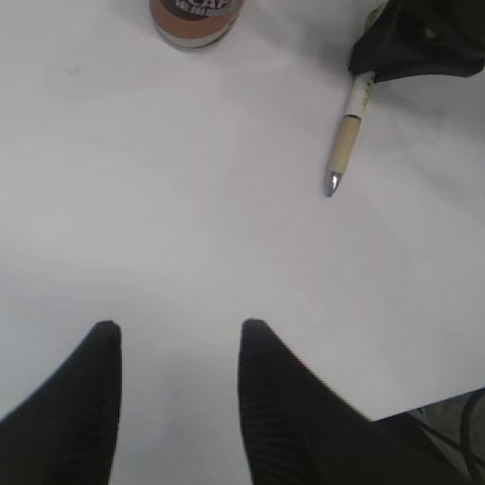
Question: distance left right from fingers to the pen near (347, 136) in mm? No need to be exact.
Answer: 110 to the right

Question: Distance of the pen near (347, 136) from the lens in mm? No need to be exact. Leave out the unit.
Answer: 324

